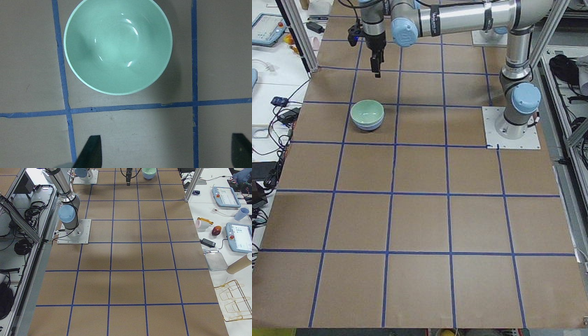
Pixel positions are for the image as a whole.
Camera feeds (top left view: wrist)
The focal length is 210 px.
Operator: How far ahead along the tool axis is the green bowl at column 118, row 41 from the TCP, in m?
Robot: Roughly 0.220 m.
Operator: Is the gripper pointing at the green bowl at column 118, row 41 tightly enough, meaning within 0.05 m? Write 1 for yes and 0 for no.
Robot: 0
